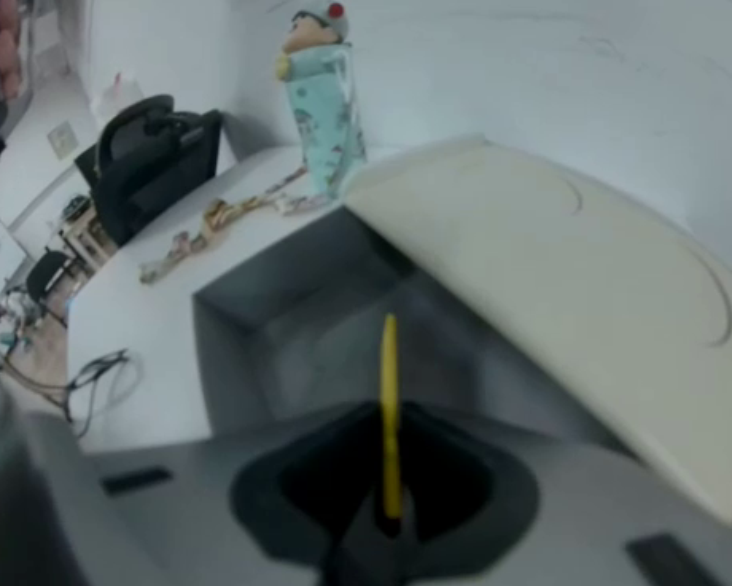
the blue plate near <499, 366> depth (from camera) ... no blue plate in view
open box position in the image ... <272, 322>
